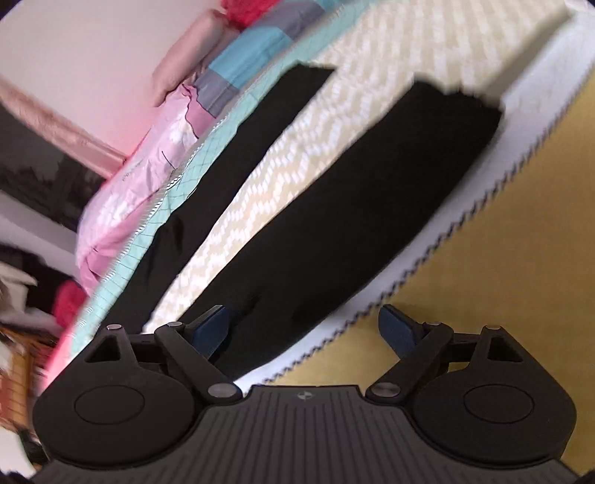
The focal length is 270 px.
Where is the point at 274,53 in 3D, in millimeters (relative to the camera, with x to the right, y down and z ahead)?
(-97, -627, 773)

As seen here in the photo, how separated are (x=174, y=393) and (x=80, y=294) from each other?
2558mm

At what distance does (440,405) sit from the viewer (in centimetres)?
4.8

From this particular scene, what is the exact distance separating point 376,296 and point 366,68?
0.813ft

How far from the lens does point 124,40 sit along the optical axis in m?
0.909

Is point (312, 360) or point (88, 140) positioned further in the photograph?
point (88, 140)

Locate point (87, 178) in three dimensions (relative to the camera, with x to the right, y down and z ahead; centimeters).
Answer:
(-154.8, -44.8, 152.1)

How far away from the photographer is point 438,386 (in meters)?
0.054

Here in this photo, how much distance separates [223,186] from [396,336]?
31.7 cm

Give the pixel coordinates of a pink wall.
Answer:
(93, 48)

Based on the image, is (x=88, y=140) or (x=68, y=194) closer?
(x=88, y=140)

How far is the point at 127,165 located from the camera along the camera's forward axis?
1.139m

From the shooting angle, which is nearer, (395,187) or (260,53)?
(395,187)

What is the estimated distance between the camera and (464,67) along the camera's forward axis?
0.584ft

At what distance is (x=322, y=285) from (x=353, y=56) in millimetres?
291

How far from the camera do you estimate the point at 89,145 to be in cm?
123.8

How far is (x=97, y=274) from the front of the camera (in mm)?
1053

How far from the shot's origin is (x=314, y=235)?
197 millimetres
